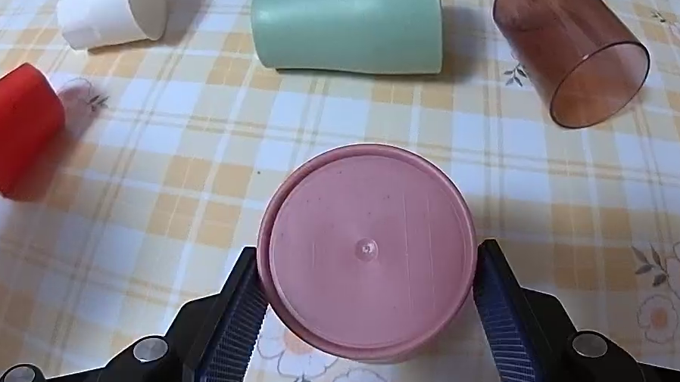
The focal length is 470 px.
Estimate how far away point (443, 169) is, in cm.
25.0
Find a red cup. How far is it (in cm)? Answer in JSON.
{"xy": [6, 125], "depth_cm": 20.9}
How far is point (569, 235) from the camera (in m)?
0.23
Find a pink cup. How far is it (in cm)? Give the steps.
Pixel: (368, 235)
Endpoints: (276, 191), (458, 312)
Span in the image = √((458 − 276)² + (312 − 191)²) = 219 px
True span ≈ 5.2 cm
Distance from the camera = focal length × true span / span in the image = 470 × 5.2 / 219 = 11.2 cm
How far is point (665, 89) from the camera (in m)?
0.29
